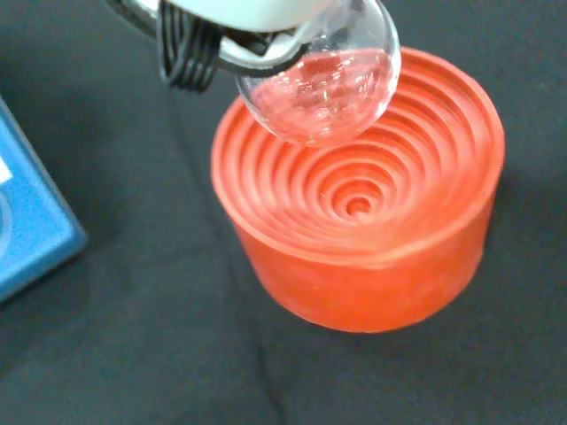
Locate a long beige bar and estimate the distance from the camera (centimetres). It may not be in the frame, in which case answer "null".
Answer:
null
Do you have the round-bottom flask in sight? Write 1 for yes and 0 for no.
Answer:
1
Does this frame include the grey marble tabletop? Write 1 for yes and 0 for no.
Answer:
0
